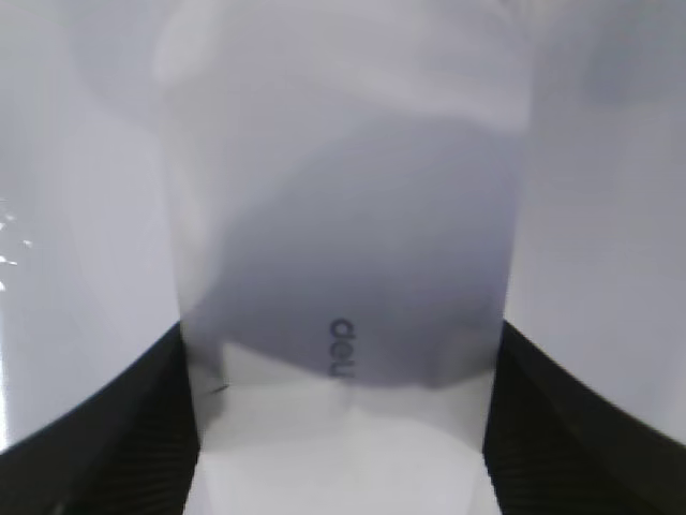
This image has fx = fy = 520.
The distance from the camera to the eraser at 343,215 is 89 millimeters.
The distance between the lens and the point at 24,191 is 255 millimeters.
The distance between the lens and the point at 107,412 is 80 millimeters.
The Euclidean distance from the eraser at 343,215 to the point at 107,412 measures 47 millimeters.
